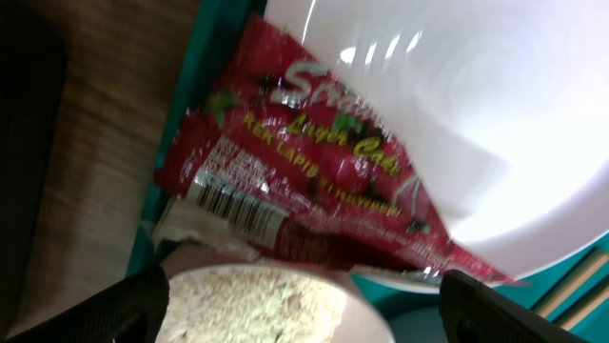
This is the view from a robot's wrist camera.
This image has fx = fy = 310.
The axial distance from the jaws to the rice located at (238, 304) is 1.3 inches.
In the left-right direction, the rice located at (238, 304) is displaced from the claw by 1.2 inches to the left.
The vertical component of the rice located at (238, 304)'s offset from the gripper axis, in the wrist image, is 1.9 inches down.
